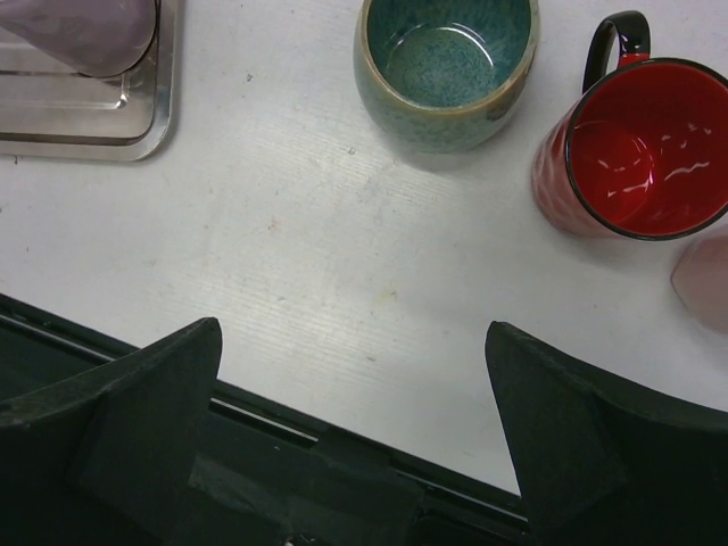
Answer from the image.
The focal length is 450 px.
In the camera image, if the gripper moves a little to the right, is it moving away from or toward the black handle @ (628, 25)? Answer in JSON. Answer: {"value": "toward"}
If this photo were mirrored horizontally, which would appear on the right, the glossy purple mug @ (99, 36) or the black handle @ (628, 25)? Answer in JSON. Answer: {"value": "the glossy purple mug"}
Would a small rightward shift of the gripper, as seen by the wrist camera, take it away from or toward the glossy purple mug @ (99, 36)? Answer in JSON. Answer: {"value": "away from"}
